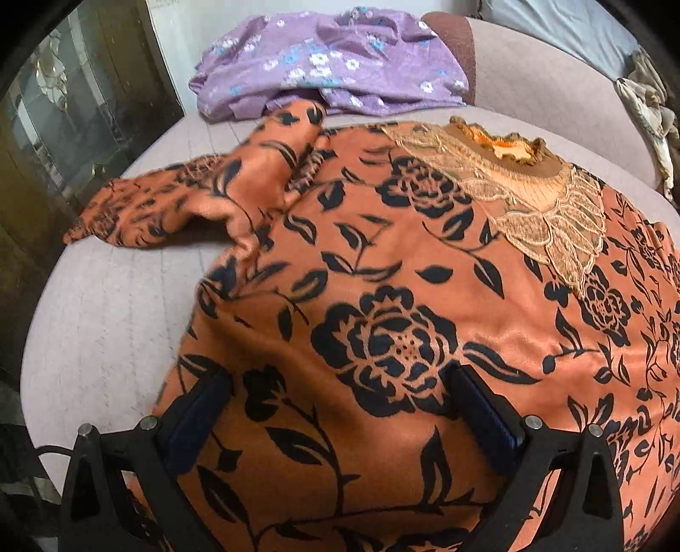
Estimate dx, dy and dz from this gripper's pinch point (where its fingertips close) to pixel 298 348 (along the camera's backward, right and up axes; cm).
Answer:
(1.5, -1.8, 0.9)

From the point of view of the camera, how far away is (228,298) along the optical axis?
12.7 cm

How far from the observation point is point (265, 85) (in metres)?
0.252

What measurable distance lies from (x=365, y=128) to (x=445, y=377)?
9.70 inches

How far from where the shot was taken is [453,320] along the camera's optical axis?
0.118 metres

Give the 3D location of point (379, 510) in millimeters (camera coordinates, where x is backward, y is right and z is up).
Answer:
(-71, 15, -81)

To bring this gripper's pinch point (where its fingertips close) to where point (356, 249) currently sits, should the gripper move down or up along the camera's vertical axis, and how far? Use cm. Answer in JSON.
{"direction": "up", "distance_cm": 5.9}

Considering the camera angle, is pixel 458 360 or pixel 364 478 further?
pixel 458 360

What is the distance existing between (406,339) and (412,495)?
0.069 m

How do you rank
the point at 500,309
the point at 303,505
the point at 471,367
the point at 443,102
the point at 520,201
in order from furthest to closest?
the point at 443,102
the point at 520,201
the point at 500,309
the point at 471,367
the point at 303,505

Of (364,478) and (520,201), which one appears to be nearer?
(364,478)

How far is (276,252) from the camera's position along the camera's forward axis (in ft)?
0.475

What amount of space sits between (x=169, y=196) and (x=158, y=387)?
0.181 metres

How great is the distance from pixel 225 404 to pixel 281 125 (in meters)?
0.185

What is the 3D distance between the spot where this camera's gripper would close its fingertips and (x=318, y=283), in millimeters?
41

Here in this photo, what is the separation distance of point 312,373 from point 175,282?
0.398ft

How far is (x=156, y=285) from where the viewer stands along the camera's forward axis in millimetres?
158

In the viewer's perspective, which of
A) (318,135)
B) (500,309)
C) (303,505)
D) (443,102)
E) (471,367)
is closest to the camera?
(303,505)

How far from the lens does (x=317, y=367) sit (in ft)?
0.359

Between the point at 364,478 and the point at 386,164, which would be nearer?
the point at 364,478

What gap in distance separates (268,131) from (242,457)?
0.196 m

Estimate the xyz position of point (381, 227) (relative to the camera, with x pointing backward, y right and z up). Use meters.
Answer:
(-0.156, 0.026, 0.040)

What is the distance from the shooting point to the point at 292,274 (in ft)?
0.446

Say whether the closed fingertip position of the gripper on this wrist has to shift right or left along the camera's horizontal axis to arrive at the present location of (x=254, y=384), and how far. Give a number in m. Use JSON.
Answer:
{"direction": "left", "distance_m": 0.037}

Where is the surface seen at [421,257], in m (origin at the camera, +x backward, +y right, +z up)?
(-0.141, 0.047, 0.020)

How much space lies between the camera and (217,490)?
0.079 m

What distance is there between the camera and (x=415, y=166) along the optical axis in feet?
0.617
